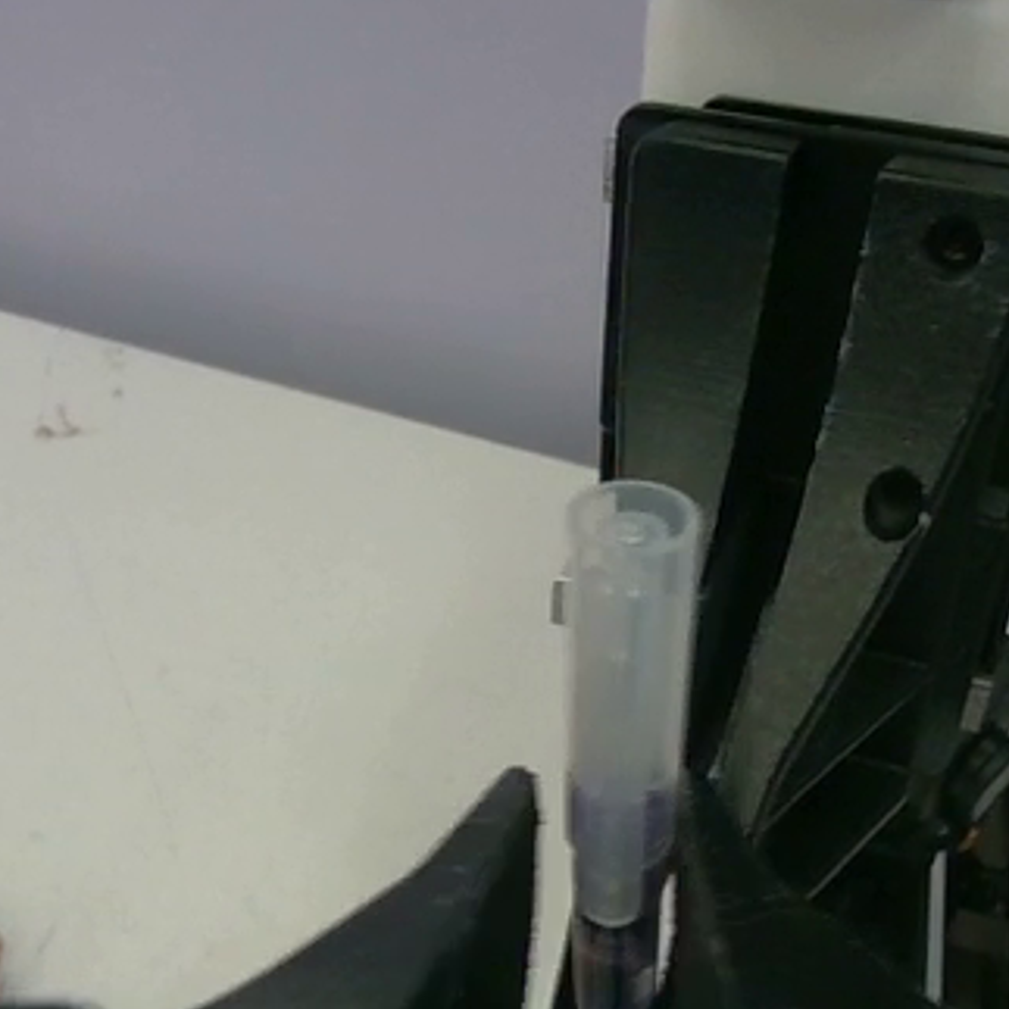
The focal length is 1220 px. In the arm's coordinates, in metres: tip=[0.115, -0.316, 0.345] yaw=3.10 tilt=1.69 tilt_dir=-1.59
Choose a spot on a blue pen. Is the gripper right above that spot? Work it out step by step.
Blue pen: pixel (623, 826)
Where the gripper would land: below the image
Gap right in the image ≈ 0.001 m
Gap up in the image ≈ -0.015 m (measured parallel to the ground, though from here the point appears above the landing spot)
Image right, in the arm's axes = (cos(yaw), sin(yaw)) = (cos(3.10), sin(3.10)) = (-0.999, 0.042)
Image up, in the arm's axes = (-sin(yaw), cos(yaw)) = (-0.042, -0.999)
Move = gap right × image right + gap up × image up = 0.001 × (-0.999, 0.042) + (-0.015) × (-0.042, -0.999) = (0.000, 0.015) m
Target = tip + move = (0.115, -0.316) + (0.000, 0.015) = (0.115, -0.301) m
Length of the move = √(0.000² + 0.015²) = 0.015 m
Lined up (within 0.02 m)? 0.015 < 0.02, so yes
